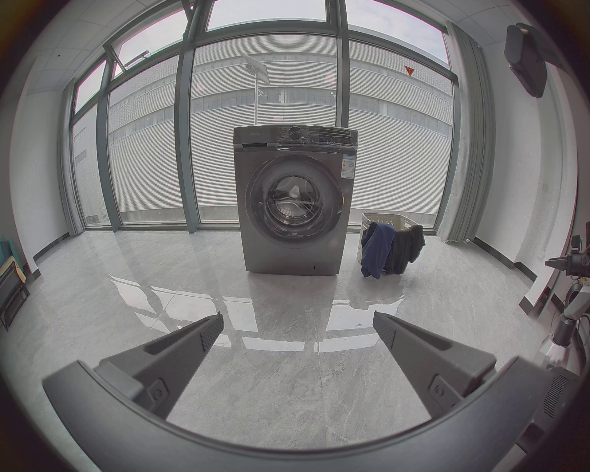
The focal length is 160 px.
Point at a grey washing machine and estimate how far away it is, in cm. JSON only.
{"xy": [293, 172], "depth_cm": 72.4}
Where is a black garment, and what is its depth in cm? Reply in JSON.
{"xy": [408, 243], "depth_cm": 88.6}
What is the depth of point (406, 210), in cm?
161.8
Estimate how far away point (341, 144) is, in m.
0.648
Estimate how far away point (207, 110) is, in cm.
115.1
